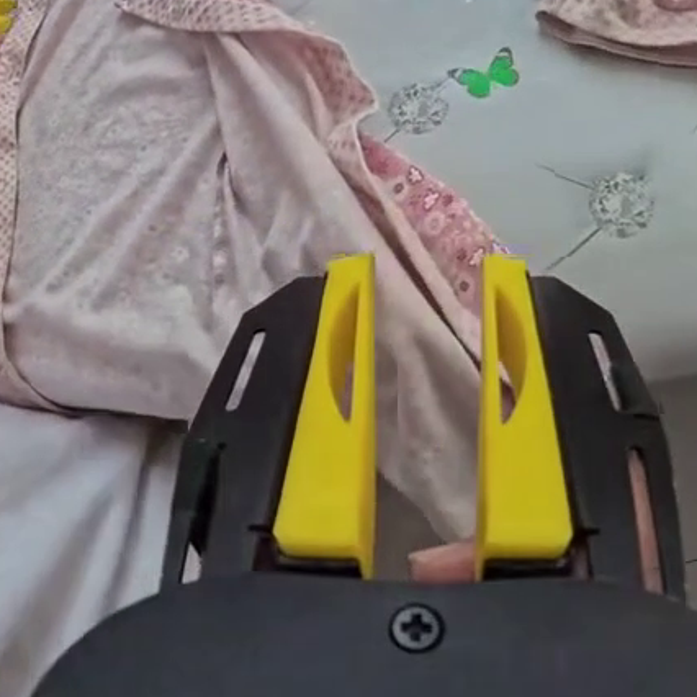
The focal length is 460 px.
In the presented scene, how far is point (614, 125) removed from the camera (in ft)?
0.597

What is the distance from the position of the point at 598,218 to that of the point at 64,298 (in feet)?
1.072

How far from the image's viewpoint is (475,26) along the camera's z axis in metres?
0.201

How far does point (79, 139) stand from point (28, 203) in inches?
2.65

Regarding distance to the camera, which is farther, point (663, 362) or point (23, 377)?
point (23, 377)

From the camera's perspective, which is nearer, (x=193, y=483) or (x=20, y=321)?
(x=193, y=483)

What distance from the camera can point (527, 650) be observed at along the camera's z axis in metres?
0.046

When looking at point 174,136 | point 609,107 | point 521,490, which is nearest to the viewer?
point 521,490

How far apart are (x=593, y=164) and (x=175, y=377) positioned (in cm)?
24.6

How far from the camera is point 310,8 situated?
0.752ft

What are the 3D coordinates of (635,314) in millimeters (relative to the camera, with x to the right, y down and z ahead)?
(132, -12, 185)

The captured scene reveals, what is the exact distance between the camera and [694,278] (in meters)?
0.174

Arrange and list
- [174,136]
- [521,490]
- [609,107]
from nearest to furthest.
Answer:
[521,490] < [609,107] < [174,136]

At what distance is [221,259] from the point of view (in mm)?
233

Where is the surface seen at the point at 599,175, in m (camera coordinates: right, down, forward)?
(0.120, -0.080, 0.186)

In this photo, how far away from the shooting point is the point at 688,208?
173mm

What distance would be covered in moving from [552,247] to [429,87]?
0.348ft

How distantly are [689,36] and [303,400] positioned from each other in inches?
9.87

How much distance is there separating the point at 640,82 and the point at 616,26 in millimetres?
32

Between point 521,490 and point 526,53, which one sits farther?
point 526,53

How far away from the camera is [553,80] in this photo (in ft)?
0.623

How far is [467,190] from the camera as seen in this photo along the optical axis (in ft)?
0.680

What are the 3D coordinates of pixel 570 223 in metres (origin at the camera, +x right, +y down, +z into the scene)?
(0.104, -0.056, 0.192)
